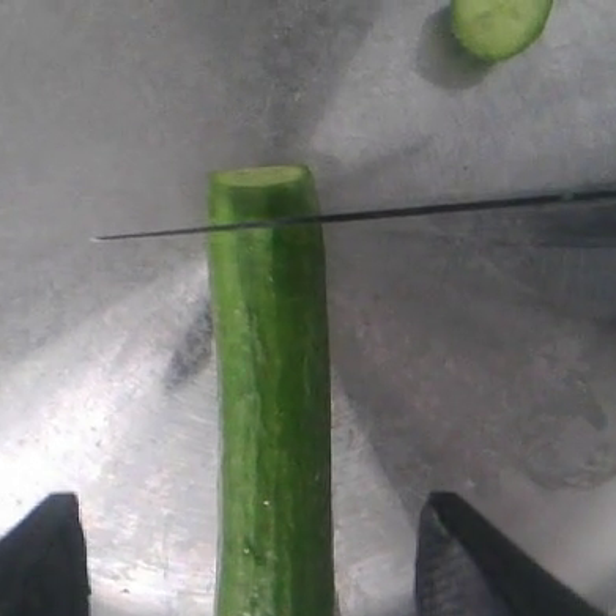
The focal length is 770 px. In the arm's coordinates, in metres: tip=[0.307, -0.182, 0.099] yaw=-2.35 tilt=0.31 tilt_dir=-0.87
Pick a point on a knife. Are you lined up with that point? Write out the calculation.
Knife: at (404, 208)
Spot straight below the gripper: (243, 474)
Error right in the picture: about 0.041 m
Error up in the picture: about 0.063 m
Picture right, in the arm's axes = (cos(yaw), sin(yaw)) = (cos(-2.35), sin(-2.35)) = (-0.703, -0.711)
Picture up, in the arm's axes = (-sin(yaw), cos(yaw)) = (0.711, -0.703)
Move = error right * picture right + error up * picture up = 0.041 * (-0.703, -0.711) + 0.063 * (0.711, -0.703) = (0.016, -0.073) m
Target = tip + move = (0.307, -0.182) + (0.016, -0.073) = (0.323, -0.255) m
Length of the move = sqrt(0.016^2 + (-0.073)^2) = 0.075 m
Lined up (within 0.02 m)? 0.075 >= 0.02, so no
